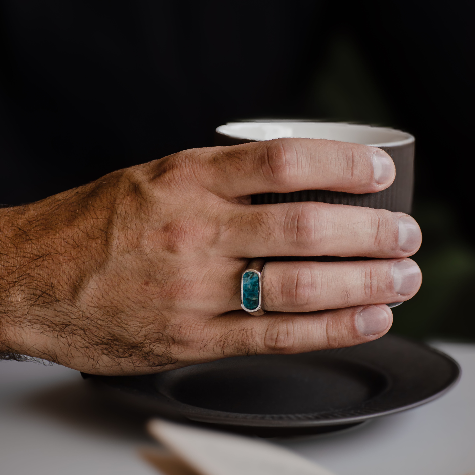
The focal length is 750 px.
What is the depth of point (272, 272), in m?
0.292
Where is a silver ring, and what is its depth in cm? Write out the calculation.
Position in the image: (252, 288)
Endpoints: (251, 314), (254, 259)
Span in pixels = sqrt((254 - 251)^2 + (314 - 259)^2) = 55 px
True span ≈ 2.2 cm
Depth = focal length * true span / span in pixels = 750 * 2.2 / 55 = 30.0 cm
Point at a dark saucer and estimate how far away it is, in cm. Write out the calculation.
Position in the image: (291, 388)
Endpoints: (103, 394), (457, 377)
Span in pixels = sqrt((457 - 103)^2 + (394 - 377)^2) = 354 px
True span ≈ 15.0 cm
Depth = focal length * true span / span in pixels = 750 * 15.0 / 354 = 31.8 cm
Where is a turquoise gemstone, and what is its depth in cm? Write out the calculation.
Position in the image: (250, 290)
Endpoints: (250, 271), (251, 309)
Span in pixels = sqrt((251 - 250)^2 + (309 - 271)^2) = 38 px
True span ≈ 1.5 cm
Depth = focal length * true span / span in pixels = 750 * 1.5 / 38 = 29.6 cm
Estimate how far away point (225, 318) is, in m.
0.311
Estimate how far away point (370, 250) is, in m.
0.295
